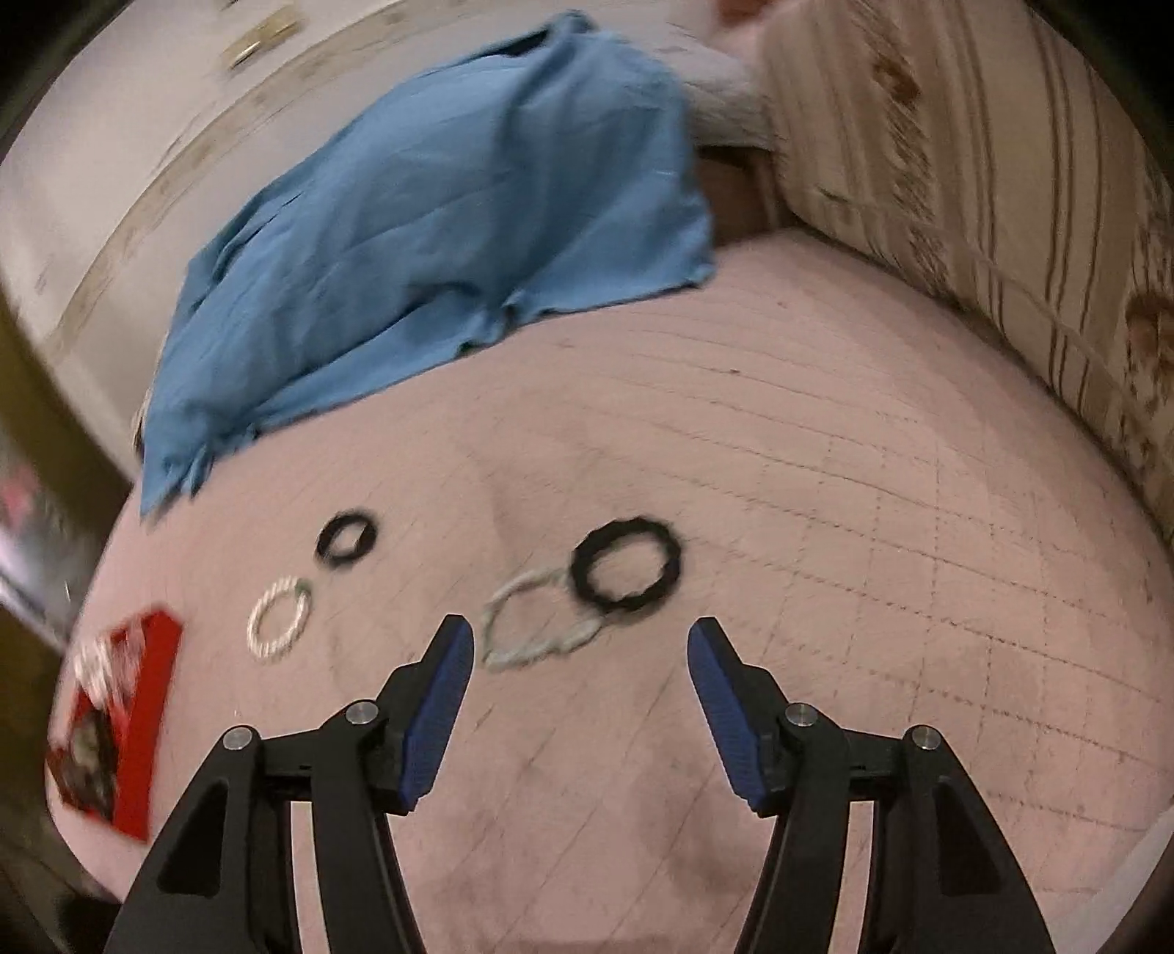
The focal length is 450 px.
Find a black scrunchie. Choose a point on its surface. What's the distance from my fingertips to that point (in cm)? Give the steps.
Where the fingertips would meet: at (582, 631), depth ~ 12.9 cm
Black scrunchie: at (609, 534), depth ~ 23.8 cm
Ahead = object depth - fingertip depth = 23.8 - 12.9 = 10.9 cm
Right of the fingertips ~ 1.5 cm
Down from the fingertips ~ -2.2 cm
Straight-line distance = sqrt(ahead**2 + right**2 + down**2) = sqrt(10.9**2 + 1.5**2 + (-2.2)**2) = 11.2 cm
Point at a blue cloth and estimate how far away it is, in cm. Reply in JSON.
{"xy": [515, 183], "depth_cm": 40.0}
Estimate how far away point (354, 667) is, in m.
0.234
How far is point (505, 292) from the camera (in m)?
0.490
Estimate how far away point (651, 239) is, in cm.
42.8
